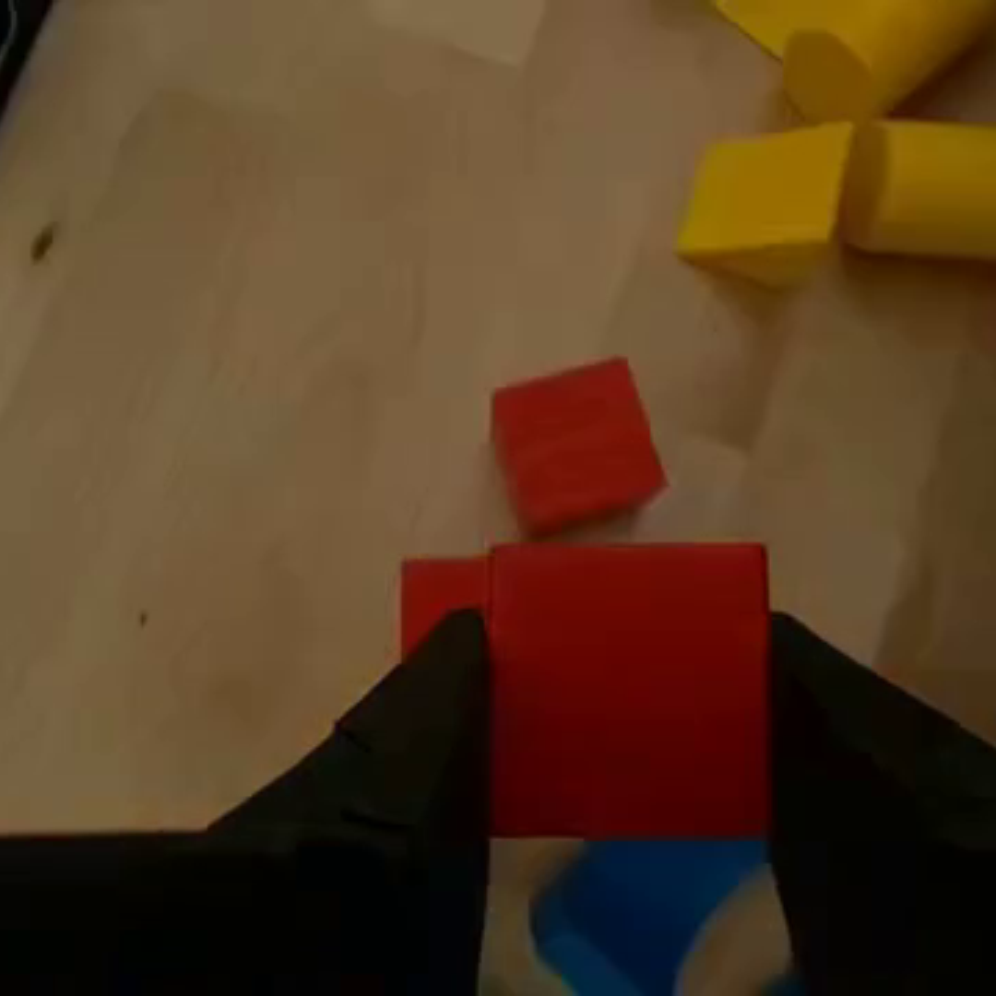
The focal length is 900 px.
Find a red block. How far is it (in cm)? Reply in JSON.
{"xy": [576, 452], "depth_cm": 19.2}
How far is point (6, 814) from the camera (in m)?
0.199
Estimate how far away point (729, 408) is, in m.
0.219
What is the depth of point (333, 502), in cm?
21.2
